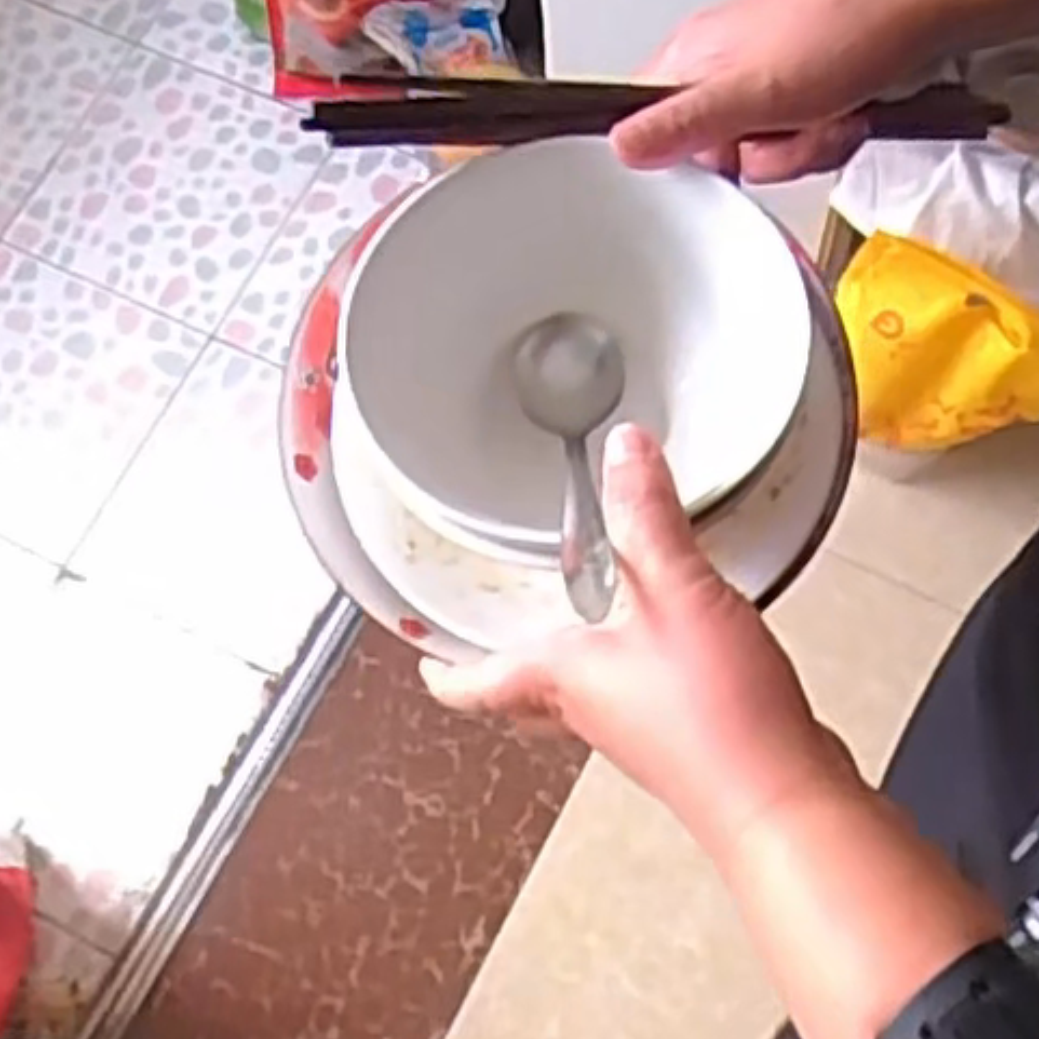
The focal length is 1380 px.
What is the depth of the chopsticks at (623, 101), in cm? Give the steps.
Opposite edges: (307, 115), (1008, 110)
True span parallel to the image plane ≈ 24.0 cm
Span in the image = √((1008 − 307)² + (115 − 110)²) = 701 px
Distance = focal length × true span / span in the image = 1380 × 24.0 / 701 = 47.2 cm
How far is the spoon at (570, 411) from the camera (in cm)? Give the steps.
Opposite edges: (574, 313), (574, 614)
True span parallel to the image plane ≈ 9.3 cm
Span in the image = 614 − 313 = 301 px
Distance = focal length × true span / span in the image = 1380 × 9.3 / 301 = 42.6 cm
